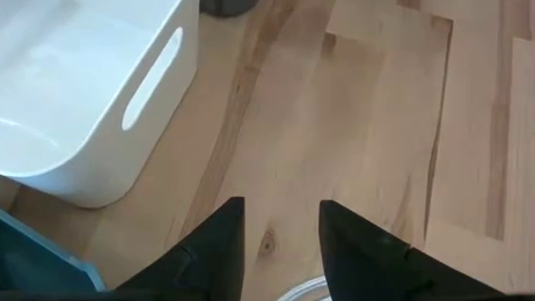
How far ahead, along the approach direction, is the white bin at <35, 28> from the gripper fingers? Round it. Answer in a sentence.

For the fingertips to be even with the white bin at <35, 28>, the arm must advance 0.17 m.

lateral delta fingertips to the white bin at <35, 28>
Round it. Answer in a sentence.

Measured sideways from the fingers, the position of the white bin at <35, 28> is 0.16 m to the left.

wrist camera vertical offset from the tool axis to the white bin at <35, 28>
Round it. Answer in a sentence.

To line the gripper up with the white bin at <35, 28> in its own frame, it must move 0.05 m up.

